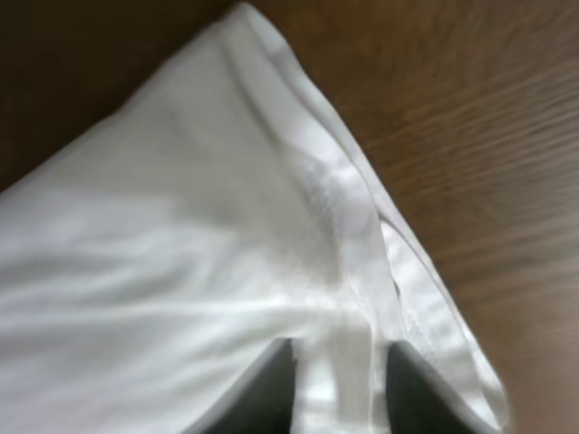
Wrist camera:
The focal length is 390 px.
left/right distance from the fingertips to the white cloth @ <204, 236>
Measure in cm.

4.8 left

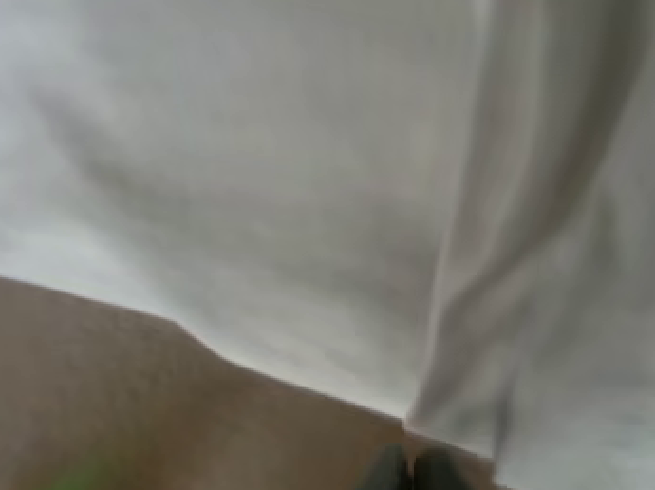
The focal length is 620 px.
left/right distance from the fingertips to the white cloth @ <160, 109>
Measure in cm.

4.8 left

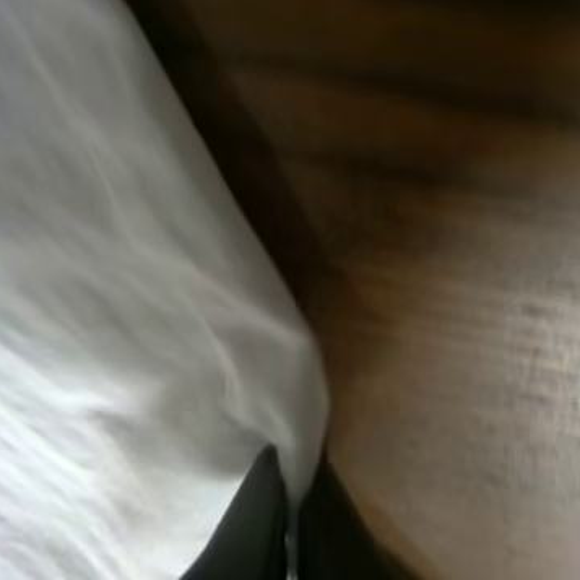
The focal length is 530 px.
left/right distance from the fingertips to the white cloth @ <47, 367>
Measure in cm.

4.6 left

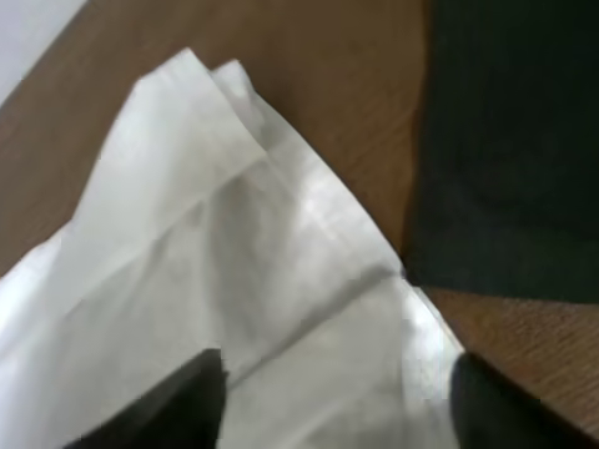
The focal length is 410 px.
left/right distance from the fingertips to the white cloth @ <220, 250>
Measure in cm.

5.7 left

